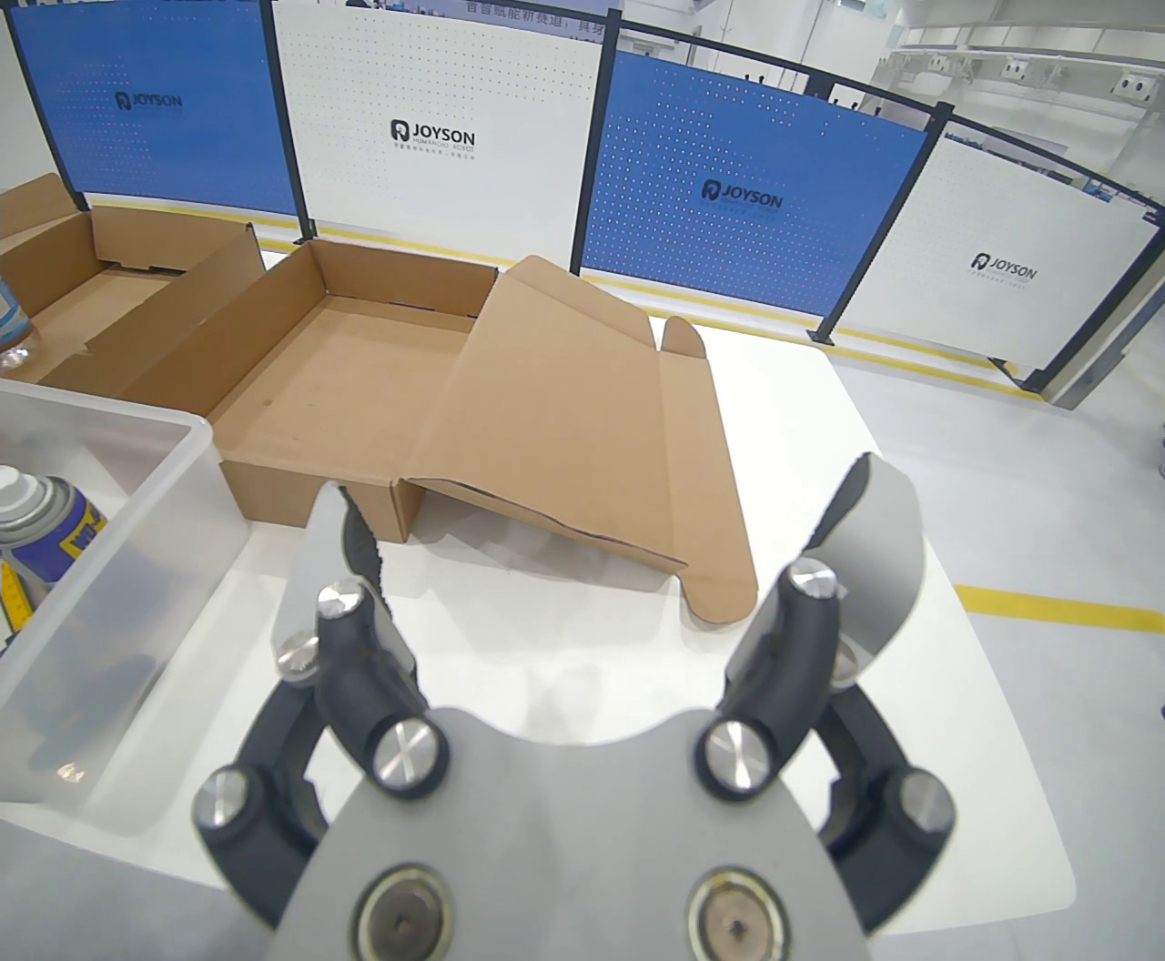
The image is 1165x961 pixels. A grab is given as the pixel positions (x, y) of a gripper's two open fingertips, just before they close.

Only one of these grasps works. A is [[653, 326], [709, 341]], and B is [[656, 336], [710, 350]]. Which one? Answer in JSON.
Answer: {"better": "B", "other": "slips"}

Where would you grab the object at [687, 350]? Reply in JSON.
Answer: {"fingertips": [[654, 341], [708, 349]]}

